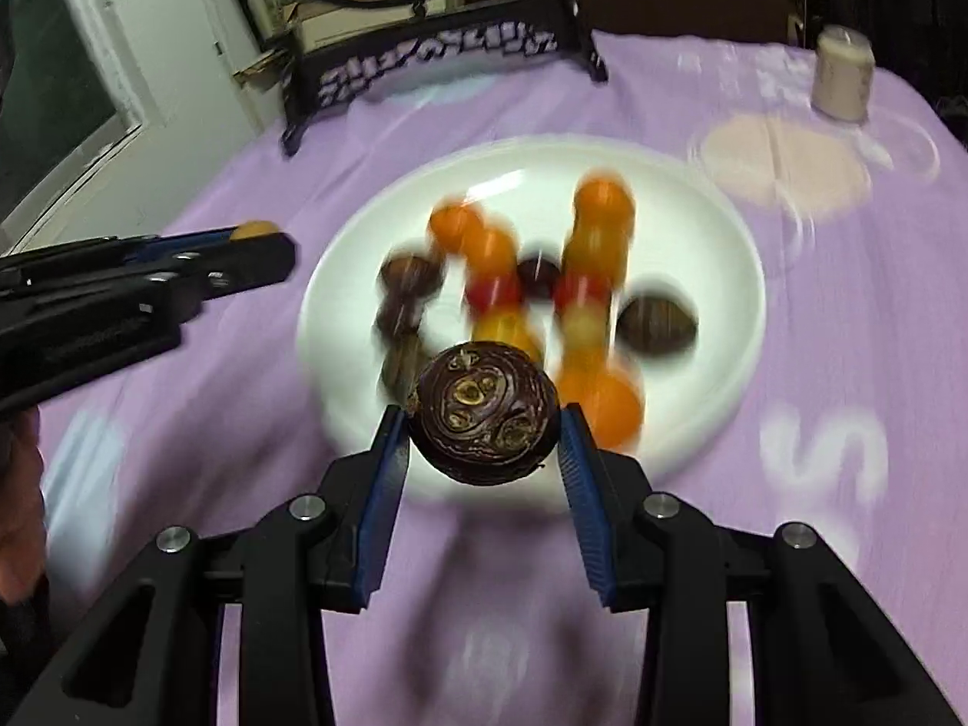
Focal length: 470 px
If the picture stays fixed, which way must the frame move to put the plate at (x=691, y=242) in the centre, left or right?
Answer: Right.
For an observer way out past the orange at (x=452, y=220) and the dark brown fruit at (x=482, y=408), facing the camera, which would be the background object, the orange at (x=452, y=220) or the dark brown fruit at (x=482, y=408)?
Answer: The dark brown fruit.
